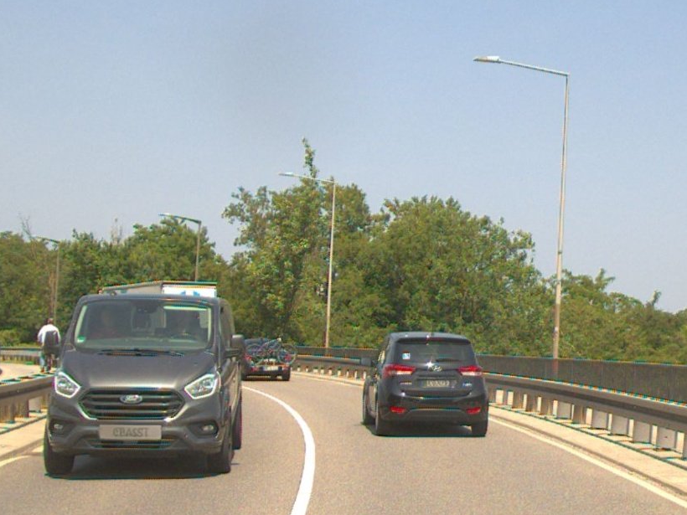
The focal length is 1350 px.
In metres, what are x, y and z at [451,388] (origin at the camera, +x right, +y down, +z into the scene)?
(1.61, 1.89, 20.27)

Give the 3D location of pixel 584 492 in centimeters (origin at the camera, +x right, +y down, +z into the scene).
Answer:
(245, 228, 1356)

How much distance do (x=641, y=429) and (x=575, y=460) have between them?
7.88ft

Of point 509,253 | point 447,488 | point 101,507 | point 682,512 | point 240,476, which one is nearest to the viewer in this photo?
point 682,512

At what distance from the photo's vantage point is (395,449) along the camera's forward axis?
61.2ft

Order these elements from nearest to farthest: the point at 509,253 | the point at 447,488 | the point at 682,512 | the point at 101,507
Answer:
1. the point at 682,512
2. the point at 101,507
3. the point at 447,488
4. the point at 509,253

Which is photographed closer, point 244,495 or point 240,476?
point 244,495

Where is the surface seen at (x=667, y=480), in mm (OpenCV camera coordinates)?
(3450, 2264, 14114)

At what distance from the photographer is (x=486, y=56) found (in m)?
36.3

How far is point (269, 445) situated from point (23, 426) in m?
4.34

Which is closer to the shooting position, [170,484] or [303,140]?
[170,484]

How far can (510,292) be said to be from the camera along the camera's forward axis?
65263 millimetres

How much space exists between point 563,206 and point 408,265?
2822 centimetres

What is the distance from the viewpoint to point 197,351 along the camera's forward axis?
1614 centimetres

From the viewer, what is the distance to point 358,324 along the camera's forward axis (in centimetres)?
6430

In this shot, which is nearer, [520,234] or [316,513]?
[316,513]

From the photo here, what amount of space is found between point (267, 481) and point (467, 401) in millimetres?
6319

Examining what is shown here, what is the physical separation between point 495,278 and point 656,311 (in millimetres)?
13387

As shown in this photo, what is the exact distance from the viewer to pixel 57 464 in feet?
55.1

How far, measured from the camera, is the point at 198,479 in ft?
48.9

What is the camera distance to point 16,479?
1500cm

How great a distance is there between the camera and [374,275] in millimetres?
70571

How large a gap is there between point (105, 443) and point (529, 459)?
5263 millimetres
